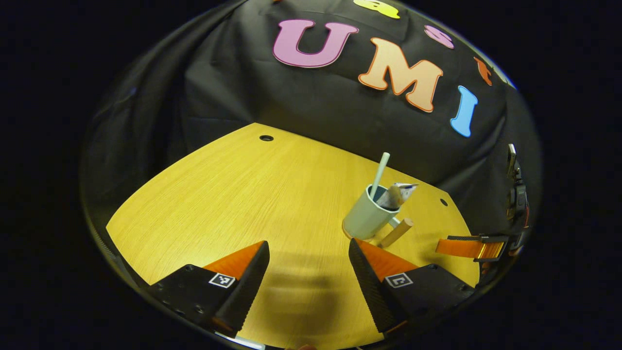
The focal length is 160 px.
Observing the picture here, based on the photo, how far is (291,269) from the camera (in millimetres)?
220

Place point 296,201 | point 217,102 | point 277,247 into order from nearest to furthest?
point 277,247 → point 296,201 → point 217,102

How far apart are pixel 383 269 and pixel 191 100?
0.826m

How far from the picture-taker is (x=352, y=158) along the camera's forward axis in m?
0.610

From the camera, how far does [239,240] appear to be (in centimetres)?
23.5

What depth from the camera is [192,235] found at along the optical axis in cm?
20.4

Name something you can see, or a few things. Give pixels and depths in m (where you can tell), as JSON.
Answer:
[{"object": "toothbrush", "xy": [379, 171]}, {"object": "pale green cup", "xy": [365, 219], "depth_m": 0.255}, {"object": "wooden handle", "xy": [397, 232]}, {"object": "desktop", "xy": [218, 194], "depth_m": 0.301}, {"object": "toothpaste tube", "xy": [399, 193]}]

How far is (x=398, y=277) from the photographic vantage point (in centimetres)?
6.4

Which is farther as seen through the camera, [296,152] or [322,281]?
[296,152]

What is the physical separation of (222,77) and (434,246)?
1003 mm

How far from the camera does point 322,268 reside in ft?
0.766

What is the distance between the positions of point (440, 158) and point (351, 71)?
0.557 meters

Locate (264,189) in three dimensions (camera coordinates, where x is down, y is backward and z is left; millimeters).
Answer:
(28, -357, 111)

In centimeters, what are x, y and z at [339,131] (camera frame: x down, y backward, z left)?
(-21.3, -57.0, -11.1)

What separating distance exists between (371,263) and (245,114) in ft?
2.275

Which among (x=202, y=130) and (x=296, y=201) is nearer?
(x=296, y=201)

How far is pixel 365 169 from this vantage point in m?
0.563

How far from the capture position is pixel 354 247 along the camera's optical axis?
13.0 centimetres
